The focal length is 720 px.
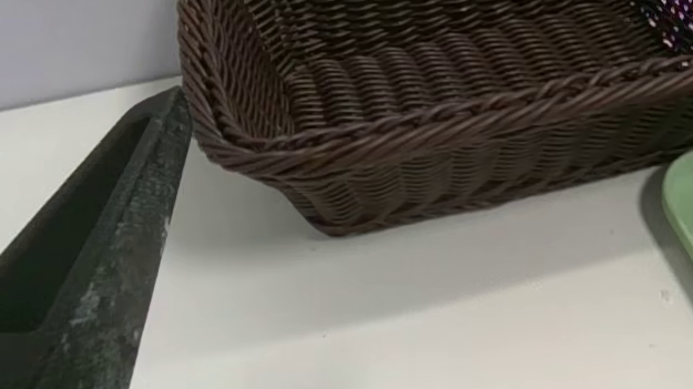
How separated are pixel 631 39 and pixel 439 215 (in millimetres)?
172

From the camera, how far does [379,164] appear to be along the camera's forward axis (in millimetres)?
280

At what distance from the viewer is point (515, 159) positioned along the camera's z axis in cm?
32.1

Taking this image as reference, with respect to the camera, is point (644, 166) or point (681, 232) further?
point (644, 166)

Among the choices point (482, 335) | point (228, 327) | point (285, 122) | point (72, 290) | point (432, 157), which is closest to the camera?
point (72, 290)

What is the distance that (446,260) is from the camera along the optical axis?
0.35 meters

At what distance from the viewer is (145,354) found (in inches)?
13.44

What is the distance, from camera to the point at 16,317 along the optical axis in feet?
0.26

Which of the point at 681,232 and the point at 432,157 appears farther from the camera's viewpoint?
the point at 681,232

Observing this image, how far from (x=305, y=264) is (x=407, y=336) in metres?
0.07

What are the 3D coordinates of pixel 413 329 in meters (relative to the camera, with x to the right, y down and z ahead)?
(0.031, 0.060, 0.328)

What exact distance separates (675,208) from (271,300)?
0.20 m

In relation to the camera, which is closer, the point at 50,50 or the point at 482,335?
the point at 482,335

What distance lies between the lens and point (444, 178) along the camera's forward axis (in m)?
0.32

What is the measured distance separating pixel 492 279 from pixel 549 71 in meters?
0.14

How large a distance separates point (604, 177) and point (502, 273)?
3.11 inches

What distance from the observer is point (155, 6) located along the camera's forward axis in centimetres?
43.2

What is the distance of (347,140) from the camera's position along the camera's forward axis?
272 millimetres

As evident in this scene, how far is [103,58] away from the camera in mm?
454

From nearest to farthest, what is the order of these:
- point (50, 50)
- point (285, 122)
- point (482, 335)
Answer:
point (482, 335), point (285, 122), point (50, 50)

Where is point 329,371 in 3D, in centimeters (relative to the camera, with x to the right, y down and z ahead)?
(-0.6, 7.7, 32.2)

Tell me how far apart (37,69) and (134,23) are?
71mm

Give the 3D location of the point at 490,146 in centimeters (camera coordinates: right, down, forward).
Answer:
(6.2, -2.1, 30.3)
